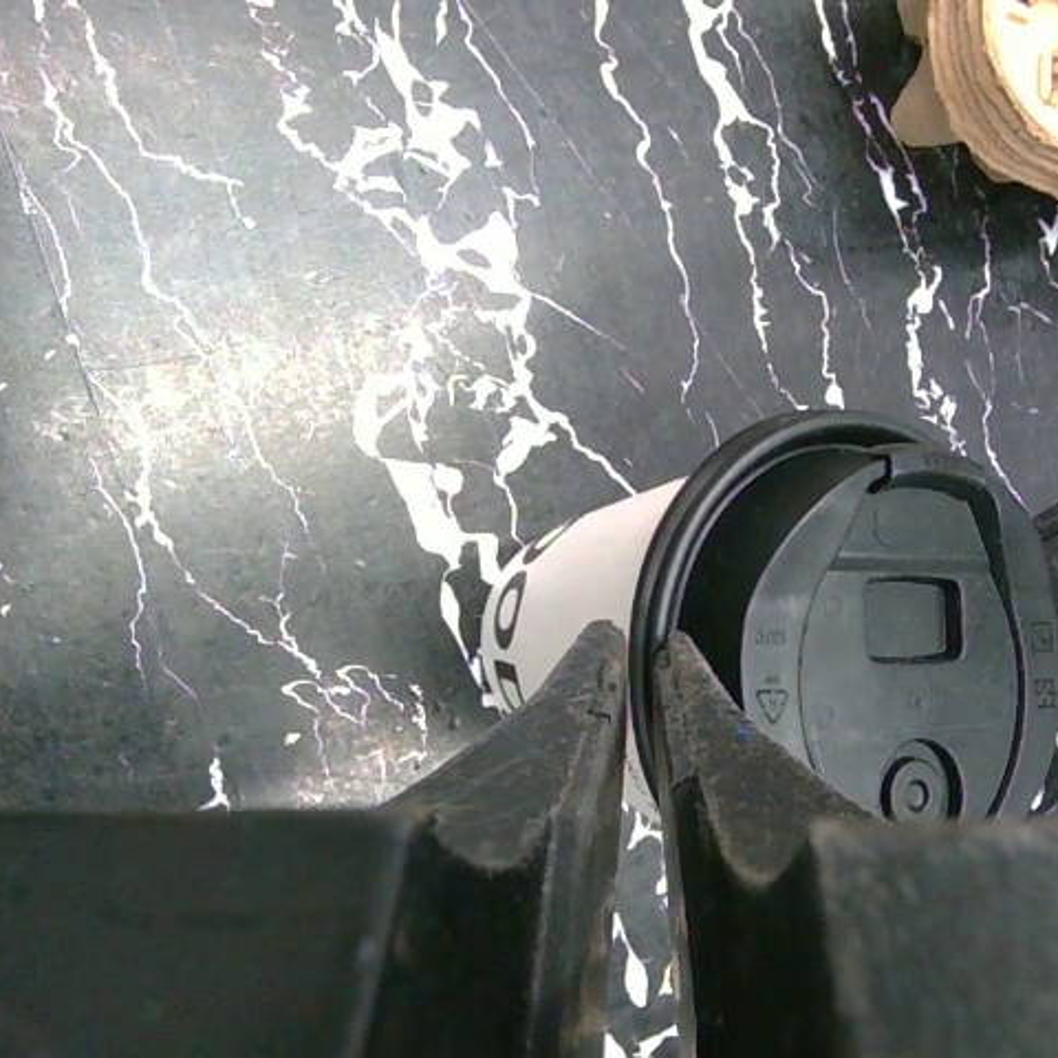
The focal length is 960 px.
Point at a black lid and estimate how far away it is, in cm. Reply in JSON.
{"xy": [845, 574], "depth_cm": 14.9}
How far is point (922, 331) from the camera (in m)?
0.337
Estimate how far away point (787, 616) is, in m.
0.144
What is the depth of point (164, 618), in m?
0.213
